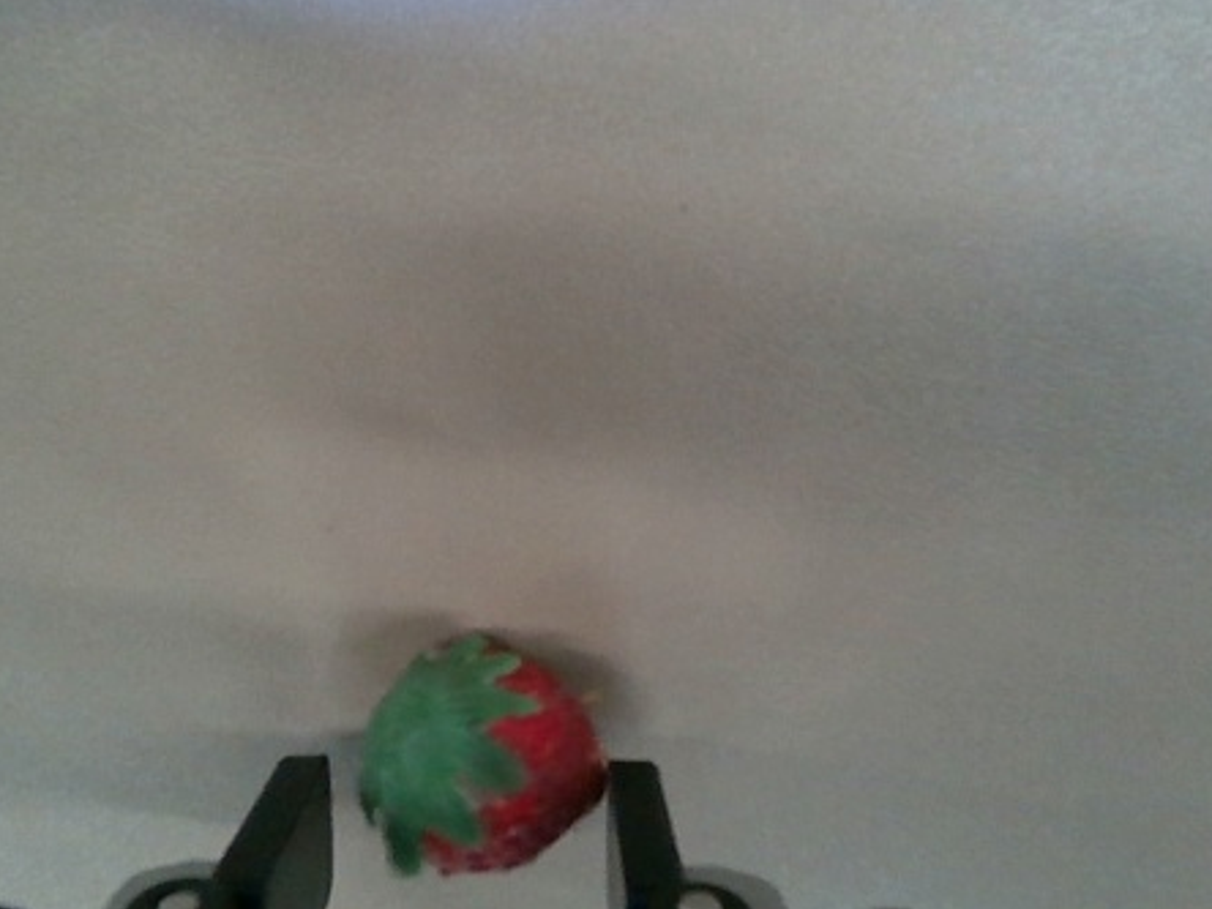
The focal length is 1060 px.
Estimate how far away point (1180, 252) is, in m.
0.141
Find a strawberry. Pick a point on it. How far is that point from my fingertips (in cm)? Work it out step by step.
Where the fingertips would meet: at (475, 820), depth ≈ 16.4 cm
Strawberry: at (487, 760), depth ≈ 14.0 cm
Forward = object depth - fingertip depth = 14.0 - 16.4 = -2.4 cm
Right of the fingertips ≈ 0.3 cm
Down from the fingertips ≈ -1.7 cm
Straight-line distance = √(forward² + right² + down²) = √((-2.4)² + 0.3² + (-1.7)²) = 3.0 cm
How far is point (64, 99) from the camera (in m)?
0.130
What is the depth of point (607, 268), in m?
0.140
